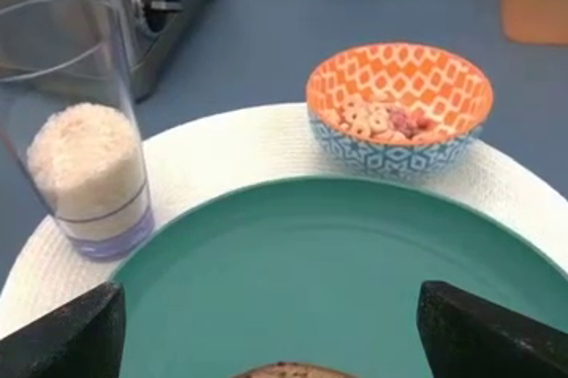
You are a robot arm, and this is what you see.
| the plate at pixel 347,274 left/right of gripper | Right |
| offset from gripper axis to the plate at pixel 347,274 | 2.5 inches right, then 3.0 inches down |
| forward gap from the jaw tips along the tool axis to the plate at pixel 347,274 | 7.1 inches |
